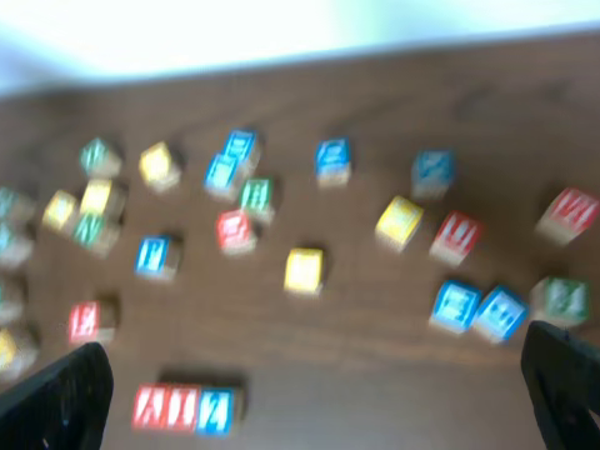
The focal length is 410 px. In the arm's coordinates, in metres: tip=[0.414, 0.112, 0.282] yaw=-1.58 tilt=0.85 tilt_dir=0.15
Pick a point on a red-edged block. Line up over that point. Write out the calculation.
Red-edged block: at (460, 230)
Going straight down, the gripper lands at: (362, 393)
Offset right in the image: about 0.094 m
Offset up in the image: about 0.132 m
Image right, in the arm's axes = (cos(yaw), sin(yaw)) = (cos(-1.58), sin(-1.58)) = (-0.009, -1.000)
Image up, in the arm's axes = (-sin(yaw), cos(yaw)) = (1.000, -0.009)
Move = offset right * image right + offset up * image up = 0.094 * (-0.009, -1.000) + 0.132 * (1.000, -0.009) = (0.131, -0.095) m
Goal = tip + move = (0.414, 0.112) + (0.131, -0.095) = (0.545, 0.017) m
Distance to move = sqrt(0.131^2 + (-0.095)^2) = 0.162 m
Already lined up (within 0.02 m)? 0.162 >= 0.02, so no
